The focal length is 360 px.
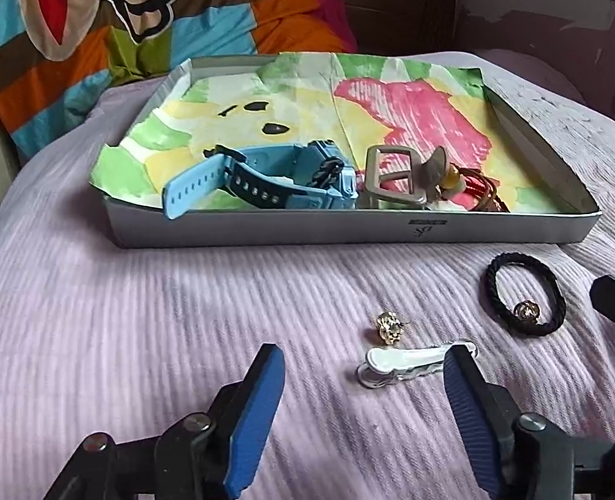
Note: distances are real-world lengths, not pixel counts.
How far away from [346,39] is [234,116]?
3.555ft

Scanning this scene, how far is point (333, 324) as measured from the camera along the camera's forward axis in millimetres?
158

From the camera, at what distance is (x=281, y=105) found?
0.33 meters

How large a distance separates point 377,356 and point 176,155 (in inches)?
8.05

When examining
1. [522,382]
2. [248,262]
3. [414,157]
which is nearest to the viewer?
[522,382]

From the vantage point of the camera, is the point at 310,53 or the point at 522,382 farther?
the point at 310,53

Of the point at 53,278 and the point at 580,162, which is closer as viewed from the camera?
the point at 53,278

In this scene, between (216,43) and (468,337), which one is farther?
(216,43)

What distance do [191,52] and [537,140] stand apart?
1020mm

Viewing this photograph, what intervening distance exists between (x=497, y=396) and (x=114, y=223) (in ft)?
0.63

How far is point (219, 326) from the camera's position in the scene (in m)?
0.15

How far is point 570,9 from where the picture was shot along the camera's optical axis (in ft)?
2.66

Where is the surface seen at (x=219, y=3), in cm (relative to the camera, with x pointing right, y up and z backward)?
(-33.5, 83.0, -100.0)

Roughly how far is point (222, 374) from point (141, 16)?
4.216ft

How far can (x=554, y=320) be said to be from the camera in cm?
15.7

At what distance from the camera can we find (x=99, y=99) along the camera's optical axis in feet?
2.85

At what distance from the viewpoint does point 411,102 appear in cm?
34.7

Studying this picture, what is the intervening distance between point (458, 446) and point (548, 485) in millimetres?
79

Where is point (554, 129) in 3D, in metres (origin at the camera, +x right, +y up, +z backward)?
(0.289, 0.151, -0.343)

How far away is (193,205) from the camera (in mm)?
188

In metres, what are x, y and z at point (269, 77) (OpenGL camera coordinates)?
(-0.045, 0.180, -0.350)

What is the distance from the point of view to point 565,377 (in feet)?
0.44

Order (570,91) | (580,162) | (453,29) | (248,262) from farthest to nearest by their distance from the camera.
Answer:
(453,29) > (570,91) > (580,162) > (248,262)
